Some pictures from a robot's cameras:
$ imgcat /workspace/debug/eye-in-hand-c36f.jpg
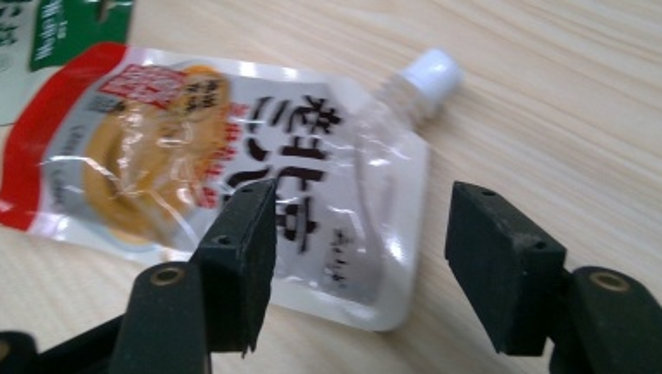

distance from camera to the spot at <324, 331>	12.6 cm.
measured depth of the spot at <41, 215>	14.2 cm.
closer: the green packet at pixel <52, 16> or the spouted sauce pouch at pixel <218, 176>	The spouted sauce pouch.
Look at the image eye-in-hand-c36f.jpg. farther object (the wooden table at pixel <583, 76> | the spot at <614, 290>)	The wooden table at pixel <583, 76>.
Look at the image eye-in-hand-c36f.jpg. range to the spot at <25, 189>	14.3 cm.
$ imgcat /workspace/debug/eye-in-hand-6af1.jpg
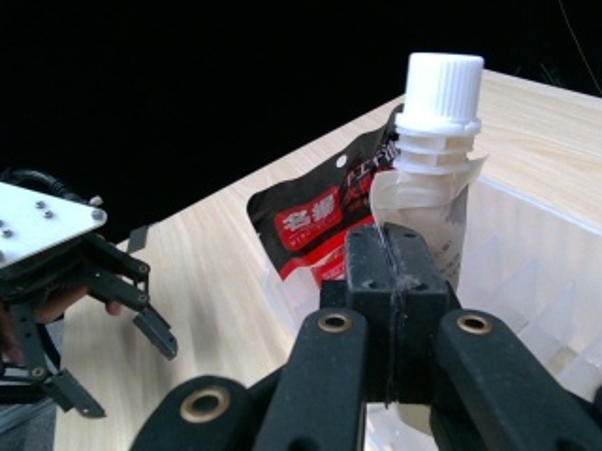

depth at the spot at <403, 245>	9.5 cm.
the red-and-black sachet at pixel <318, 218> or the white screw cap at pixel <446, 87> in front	The white screw cap.
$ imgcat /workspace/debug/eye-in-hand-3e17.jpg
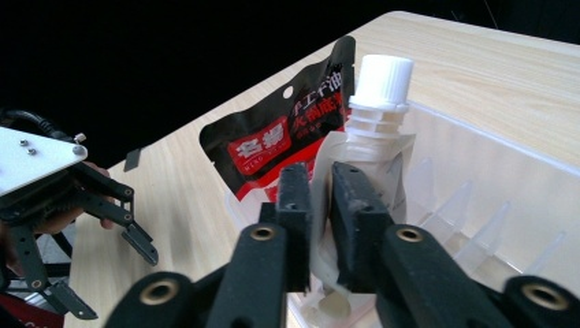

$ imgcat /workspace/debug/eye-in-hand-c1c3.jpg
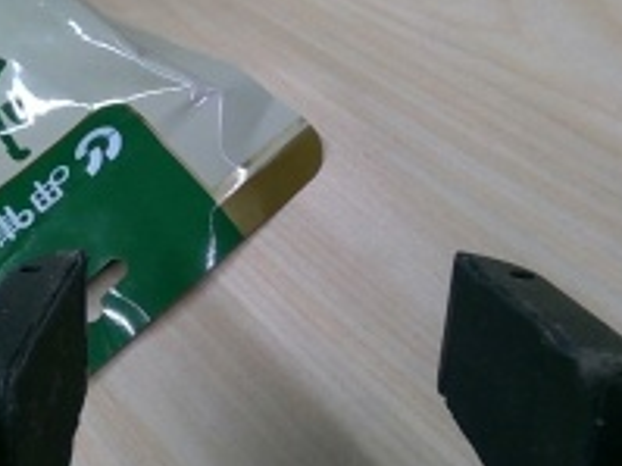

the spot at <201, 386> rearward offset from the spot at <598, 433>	6.6 cm.
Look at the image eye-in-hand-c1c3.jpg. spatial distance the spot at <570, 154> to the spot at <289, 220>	6.3 cm.
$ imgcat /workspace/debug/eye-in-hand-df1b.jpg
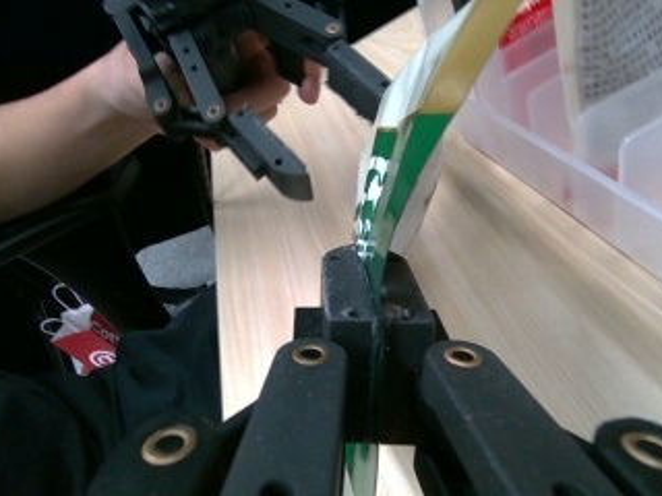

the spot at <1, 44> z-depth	92.1 cm.
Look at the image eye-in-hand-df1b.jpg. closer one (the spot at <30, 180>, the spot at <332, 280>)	The spot at <332, 280>.
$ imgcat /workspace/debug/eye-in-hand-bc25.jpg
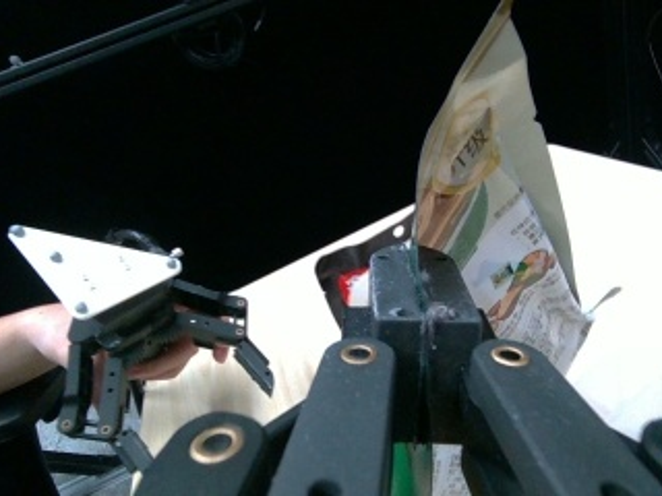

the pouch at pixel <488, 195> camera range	12.1 cm.
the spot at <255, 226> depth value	115.5 cm.
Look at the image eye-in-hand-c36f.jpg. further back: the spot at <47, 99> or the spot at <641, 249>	The spot at <47, 99>.
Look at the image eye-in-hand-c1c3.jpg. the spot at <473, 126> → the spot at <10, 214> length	10.9 cm.
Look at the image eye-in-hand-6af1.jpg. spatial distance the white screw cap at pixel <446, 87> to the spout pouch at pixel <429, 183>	2.7 cm.
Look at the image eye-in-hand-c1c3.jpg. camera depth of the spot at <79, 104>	16.1 cm.
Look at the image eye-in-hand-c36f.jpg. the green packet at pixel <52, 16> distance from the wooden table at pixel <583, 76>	24.9 cm.
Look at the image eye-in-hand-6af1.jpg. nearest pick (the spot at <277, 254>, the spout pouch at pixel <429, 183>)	The spout pouch at pixel <429, 183>.
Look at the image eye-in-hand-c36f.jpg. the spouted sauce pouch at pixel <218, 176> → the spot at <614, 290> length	11.5 cm.
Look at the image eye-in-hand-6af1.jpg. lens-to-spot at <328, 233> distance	25.3 cm.
